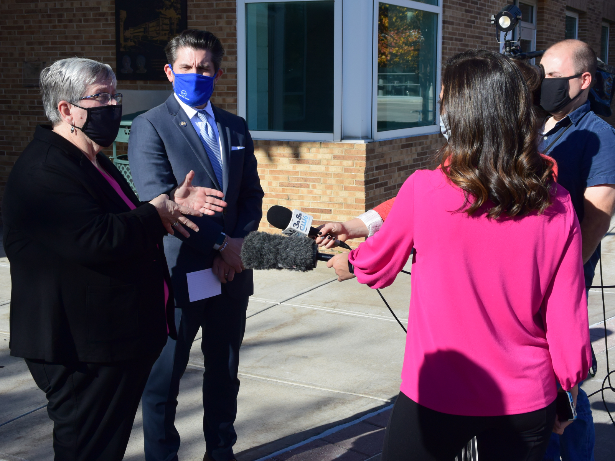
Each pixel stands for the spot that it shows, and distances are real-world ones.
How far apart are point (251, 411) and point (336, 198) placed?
13.2ft

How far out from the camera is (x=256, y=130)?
8.04m

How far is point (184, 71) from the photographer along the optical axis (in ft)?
10.8

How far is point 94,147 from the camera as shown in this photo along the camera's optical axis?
2483mm

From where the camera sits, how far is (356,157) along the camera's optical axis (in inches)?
291

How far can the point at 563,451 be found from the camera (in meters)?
2.83

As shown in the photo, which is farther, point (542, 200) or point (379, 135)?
point (379, 135)

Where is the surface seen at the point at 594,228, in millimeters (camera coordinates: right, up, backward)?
(1184, 7, -2612)

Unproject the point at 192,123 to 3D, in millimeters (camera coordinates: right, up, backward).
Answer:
(-575, 532, -3169)

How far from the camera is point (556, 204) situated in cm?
183

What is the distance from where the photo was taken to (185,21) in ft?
26.5

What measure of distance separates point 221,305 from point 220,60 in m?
1.32

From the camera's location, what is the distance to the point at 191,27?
8.01 meters

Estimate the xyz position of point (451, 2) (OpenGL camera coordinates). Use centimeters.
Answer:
(207, 328, -912)

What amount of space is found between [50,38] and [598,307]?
7.71 meters

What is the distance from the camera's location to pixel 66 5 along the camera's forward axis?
868 centimetres

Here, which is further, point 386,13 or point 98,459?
point 386,13

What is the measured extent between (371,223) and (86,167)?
112 centimetres

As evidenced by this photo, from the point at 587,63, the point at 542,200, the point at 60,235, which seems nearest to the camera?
the point at 542,200

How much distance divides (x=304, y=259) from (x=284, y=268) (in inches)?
4.9

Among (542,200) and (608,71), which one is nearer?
(542,200)

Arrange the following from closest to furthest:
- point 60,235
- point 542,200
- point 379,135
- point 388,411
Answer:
point 542,200
point 60,235
point 388,411
point 379,135

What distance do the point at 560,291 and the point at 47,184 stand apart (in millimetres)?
1715
